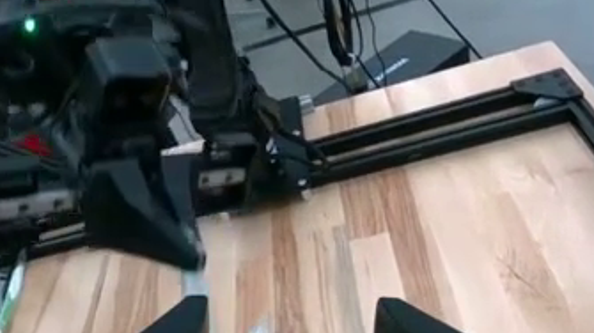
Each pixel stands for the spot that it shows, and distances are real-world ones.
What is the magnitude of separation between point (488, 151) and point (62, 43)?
49.9cm

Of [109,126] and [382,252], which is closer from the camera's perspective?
[109,126]

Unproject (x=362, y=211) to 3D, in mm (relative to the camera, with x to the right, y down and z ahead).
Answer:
(74, 53, 670)

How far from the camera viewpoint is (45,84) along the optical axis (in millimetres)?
363

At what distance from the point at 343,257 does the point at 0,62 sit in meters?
0.40

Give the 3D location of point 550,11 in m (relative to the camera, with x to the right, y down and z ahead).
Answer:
(1.037, -0.632, 2.558)

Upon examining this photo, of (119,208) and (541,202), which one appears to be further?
(541,202)

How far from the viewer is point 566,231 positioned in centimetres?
57.5

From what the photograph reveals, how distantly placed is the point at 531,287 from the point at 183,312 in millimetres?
505

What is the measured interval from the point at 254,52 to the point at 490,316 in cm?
253.4

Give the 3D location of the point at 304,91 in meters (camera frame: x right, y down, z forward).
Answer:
(0.022, -0.312, 2.479)

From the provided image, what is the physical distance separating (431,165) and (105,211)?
46.3cm

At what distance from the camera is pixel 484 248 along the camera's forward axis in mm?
583

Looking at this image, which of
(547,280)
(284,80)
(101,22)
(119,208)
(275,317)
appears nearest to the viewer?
(119,208)

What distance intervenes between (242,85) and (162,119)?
0.920 ft

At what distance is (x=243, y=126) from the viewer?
663mm

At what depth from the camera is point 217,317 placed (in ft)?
1.97

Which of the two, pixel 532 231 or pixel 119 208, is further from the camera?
pixel 532 231

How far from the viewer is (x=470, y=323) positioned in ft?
1.71

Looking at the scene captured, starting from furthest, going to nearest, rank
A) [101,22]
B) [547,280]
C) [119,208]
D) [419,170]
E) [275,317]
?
1. [419,170]
2. [275,317]
3. [547,280]
4. [101,22]
5. [119,208]

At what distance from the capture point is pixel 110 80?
320mm

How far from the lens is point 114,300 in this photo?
0.66 metres

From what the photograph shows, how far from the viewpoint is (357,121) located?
2.649 feet
